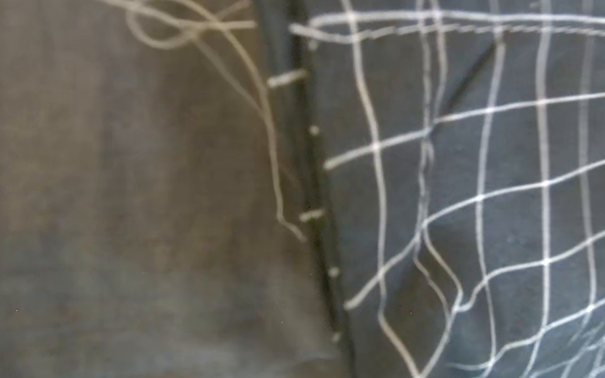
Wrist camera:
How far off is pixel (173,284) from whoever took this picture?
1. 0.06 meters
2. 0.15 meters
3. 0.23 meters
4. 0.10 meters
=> 4
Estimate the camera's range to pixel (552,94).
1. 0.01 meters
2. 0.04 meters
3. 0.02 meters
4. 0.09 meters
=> 4
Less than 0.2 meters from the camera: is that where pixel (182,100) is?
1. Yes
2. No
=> 1
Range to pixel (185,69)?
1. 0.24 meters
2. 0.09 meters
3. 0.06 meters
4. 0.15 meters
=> 2
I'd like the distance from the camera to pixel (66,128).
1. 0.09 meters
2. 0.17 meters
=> 1
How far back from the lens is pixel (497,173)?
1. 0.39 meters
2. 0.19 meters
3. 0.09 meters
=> 3
